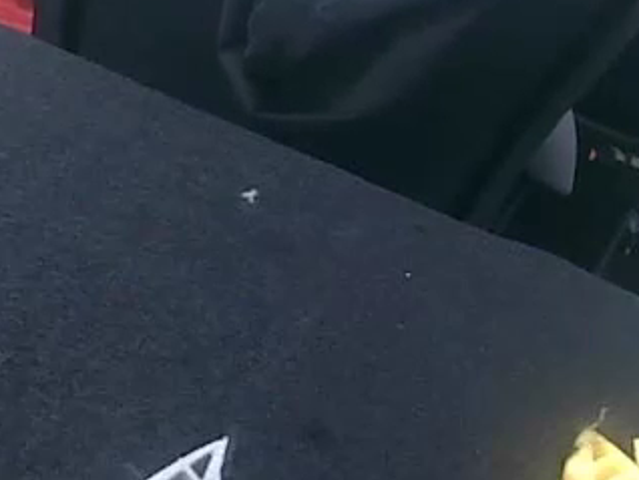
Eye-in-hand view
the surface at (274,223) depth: 41.0 centimetres.
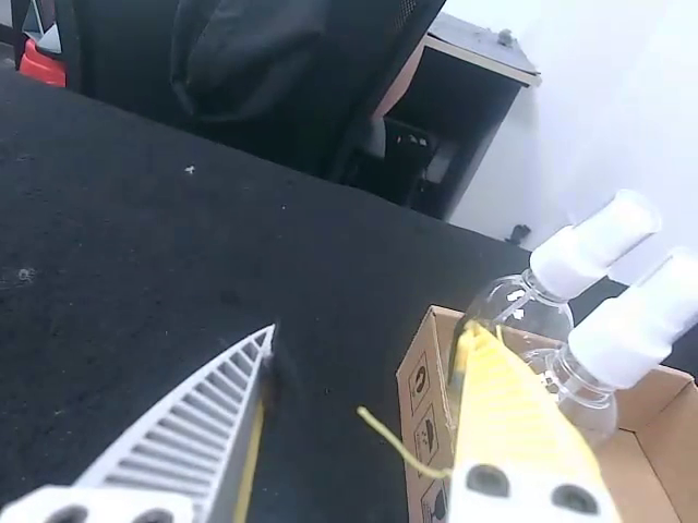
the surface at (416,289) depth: 36.5 centimetres.
